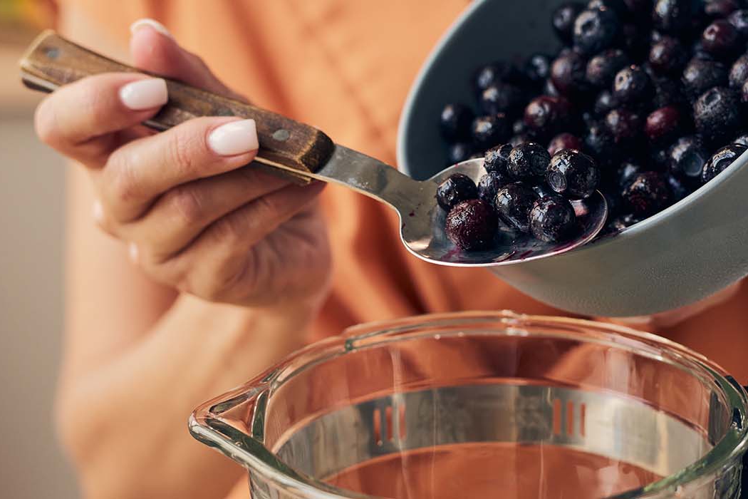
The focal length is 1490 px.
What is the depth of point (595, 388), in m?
0.424
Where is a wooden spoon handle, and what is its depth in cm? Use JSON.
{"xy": [182, 105], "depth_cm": 49.9}
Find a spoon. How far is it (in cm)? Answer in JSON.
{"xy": [323, 162], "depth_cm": 46.3}
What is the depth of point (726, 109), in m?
0.469
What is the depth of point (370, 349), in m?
0.426
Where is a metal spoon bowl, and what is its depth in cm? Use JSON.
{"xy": [504, 239], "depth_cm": 45.9}
